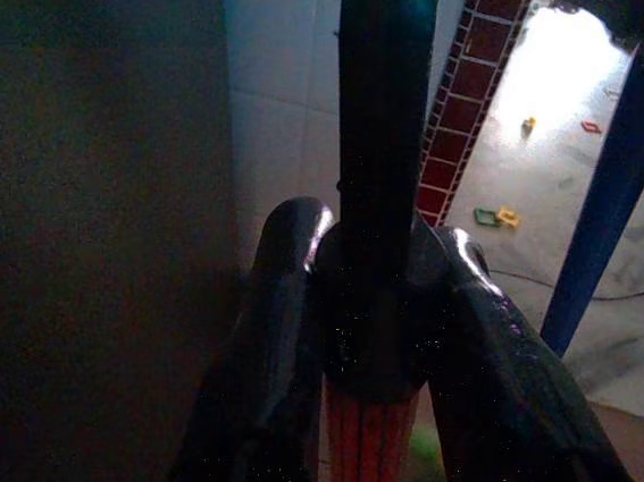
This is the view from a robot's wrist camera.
[request] Which one is deeper in the image, pixel x=249, y=55 or pixel x=611, y=348?
A: pixel x=611, y=348
B: pixel x=249, y=55
[reply] A
[request] Which one is deeper in the image, pixel x=335, y=370 or pixel x=195, y=118?
A: pixel x=335, y=370
B: pixel x=195, y=118
[reply] B
[request] Which one is deeper in the image, pixel x=465, y=41 or pixel x=516, y=324?
A: pixel x=516, y=324
B: pixel x=465, y=41
[reply] B
[request] Camera distance of pixel x=403, y=96?
A: 4.0 centimetres
B: 6.2 centimetres
[reply] B
[request] If you measured straight from pixel x=516, y=324 to pixel x=465, y=41 with a ruler, what would you get?
A: 211.0 centimetres
B: 56.5 centimetres
C: 136.0 centimetres
D: 87.7 centimetres
[reply] B
